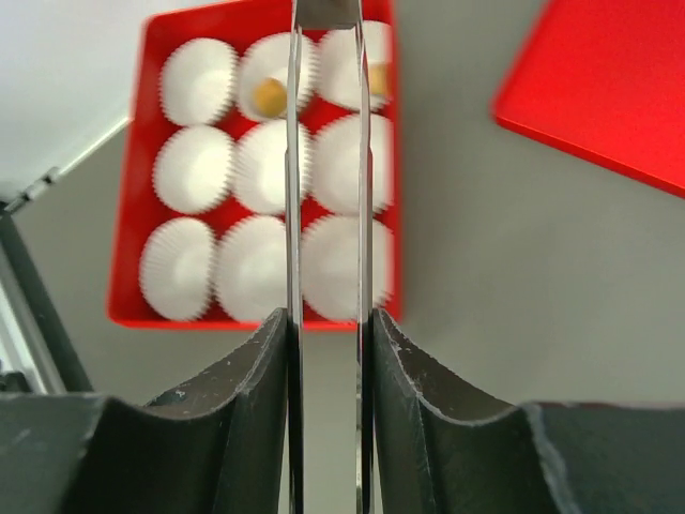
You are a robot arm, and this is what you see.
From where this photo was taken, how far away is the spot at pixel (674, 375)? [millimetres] 262
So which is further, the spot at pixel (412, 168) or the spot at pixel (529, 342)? spot at pixel (412, 168)
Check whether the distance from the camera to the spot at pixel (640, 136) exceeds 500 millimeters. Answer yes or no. No.
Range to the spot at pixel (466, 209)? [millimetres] 312
